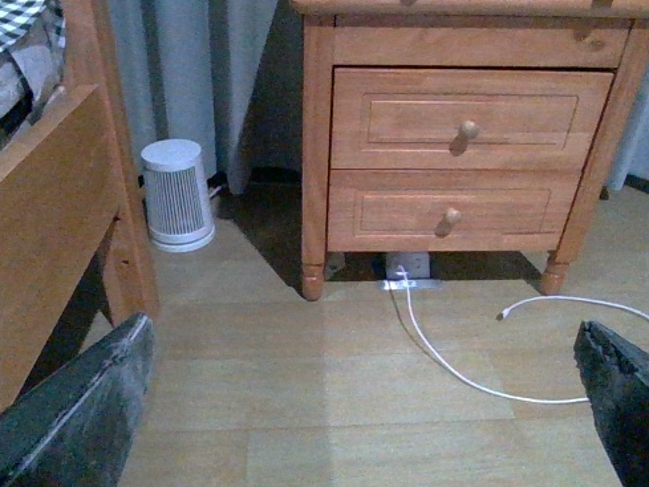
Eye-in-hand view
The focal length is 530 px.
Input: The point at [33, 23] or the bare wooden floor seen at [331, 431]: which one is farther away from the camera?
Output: the bare wooden floor seen at [331, 431]
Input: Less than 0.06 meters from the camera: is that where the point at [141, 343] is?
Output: no
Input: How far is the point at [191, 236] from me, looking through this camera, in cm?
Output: 97.1 centimeters
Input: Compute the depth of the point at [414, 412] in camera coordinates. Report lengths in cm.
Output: 73.4 centimeters
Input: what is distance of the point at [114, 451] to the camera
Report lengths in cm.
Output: 8.6 centimeters
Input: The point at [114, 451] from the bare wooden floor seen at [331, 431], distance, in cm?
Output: 66.0 centimeters
